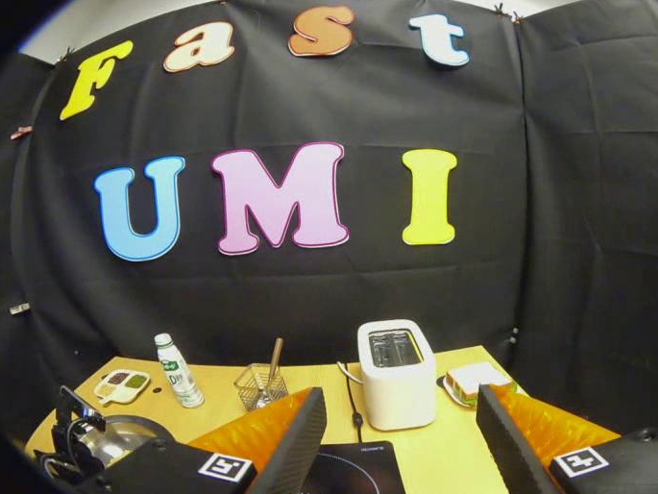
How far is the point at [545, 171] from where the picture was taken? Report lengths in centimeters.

roughly 77.3cm

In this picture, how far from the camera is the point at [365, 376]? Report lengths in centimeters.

roughly 45.0cm

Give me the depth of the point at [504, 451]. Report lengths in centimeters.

roughly 7.8cm

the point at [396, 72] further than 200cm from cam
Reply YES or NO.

NO

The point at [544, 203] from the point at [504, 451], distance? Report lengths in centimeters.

roughly 97.3cm

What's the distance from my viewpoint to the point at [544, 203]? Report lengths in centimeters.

roughly 79.2cm

